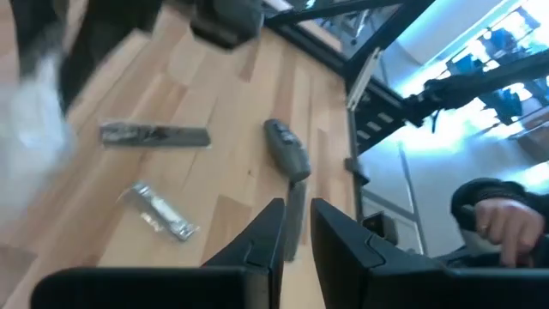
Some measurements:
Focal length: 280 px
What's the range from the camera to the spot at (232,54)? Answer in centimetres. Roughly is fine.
Approximately 51 centimetres.
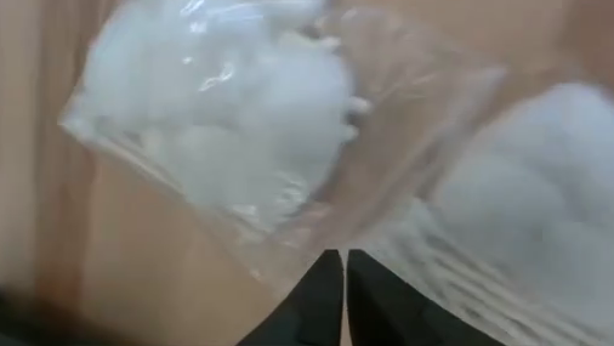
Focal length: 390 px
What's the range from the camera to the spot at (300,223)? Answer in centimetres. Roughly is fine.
Approximately 13 centimetres.
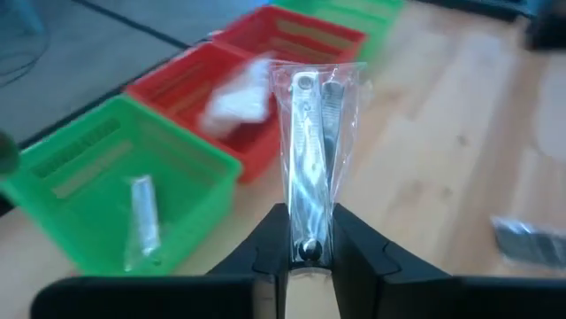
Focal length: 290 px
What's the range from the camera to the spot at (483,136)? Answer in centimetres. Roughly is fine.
Approximately 30 centimetres.
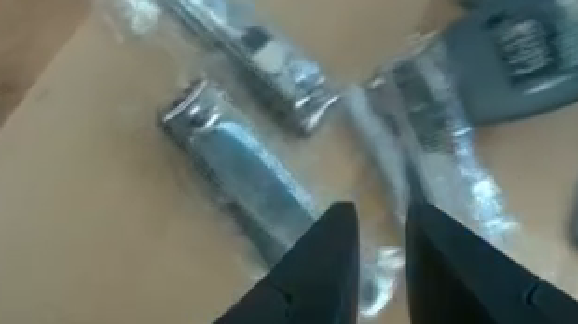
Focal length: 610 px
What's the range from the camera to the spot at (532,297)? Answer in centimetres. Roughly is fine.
Approximately 7 centimetres.
